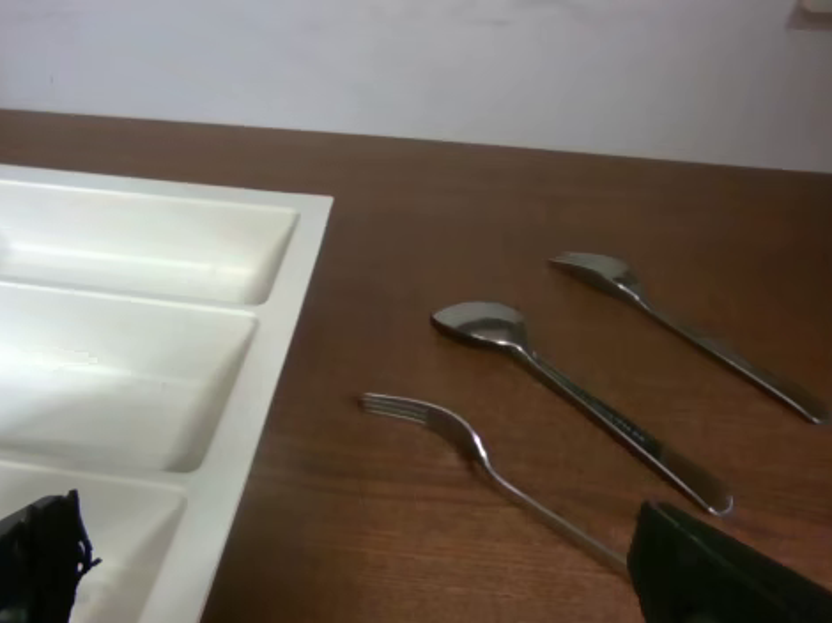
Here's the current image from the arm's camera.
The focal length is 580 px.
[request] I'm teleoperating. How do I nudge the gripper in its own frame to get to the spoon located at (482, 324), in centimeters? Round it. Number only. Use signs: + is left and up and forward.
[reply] (-8, -8, 25)
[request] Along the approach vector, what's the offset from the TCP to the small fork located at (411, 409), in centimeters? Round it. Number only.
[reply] 19
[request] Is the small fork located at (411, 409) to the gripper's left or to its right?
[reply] right
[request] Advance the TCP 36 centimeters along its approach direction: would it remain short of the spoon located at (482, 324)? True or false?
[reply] false
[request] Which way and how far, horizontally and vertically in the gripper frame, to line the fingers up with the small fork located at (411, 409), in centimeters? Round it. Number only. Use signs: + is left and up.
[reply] (-3, -10)
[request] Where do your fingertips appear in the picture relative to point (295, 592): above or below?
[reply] above
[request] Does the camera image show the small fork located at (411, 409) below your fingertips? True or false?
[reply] false
